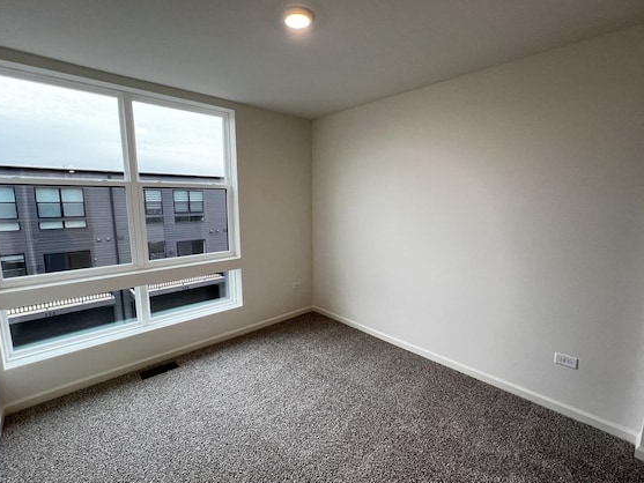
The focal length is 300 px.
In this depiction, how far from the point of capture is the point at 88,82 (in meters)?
2.41

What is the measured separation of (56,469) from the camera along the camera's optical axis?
5.70 ft

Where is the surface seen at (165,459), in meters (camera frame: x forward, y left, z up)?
(1.82, 0.95, -1.32)

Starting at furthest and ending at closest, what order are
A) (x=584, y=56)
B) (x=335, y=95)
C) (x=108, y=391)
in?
1. (x=335, y=95)
2. (x=108, y=391)
3. (x=584, y=56)

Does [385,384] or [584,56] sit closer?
[584,56]

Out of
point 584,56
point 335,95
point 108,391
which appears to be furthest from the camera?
point 335,95

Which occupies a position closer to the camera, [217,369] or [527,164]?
[527,164]

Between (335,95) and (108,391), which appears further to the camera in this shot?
(335,95)

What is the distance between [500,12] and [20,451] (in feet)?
12.6

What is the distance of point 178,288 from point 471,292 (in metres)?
2.87

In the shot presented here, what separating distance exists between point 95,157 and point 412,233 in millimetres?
2930

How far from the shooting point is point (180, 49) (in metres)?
2.04

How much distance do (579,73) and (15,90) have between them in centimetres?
395

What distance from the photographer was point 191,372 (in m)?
2.74

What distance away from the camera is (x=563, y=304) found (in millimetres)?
2164

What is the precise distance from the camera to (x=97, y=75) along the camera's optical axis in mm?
2398

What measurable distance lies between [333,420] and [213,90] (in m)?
3.01

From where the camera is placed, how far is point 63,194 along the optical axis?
7.87 feet

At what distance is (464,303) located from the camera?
2.69 meters

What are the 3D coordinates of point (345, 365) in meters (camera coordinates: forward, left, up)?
(2.86, -0.22, -1.18)

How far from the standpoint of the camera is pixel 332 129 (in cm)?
364

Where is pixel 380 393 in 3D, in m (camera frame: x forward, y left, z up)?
(2.46, -0.48, -1.24)

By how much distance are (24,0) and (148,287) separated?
86.5 inches
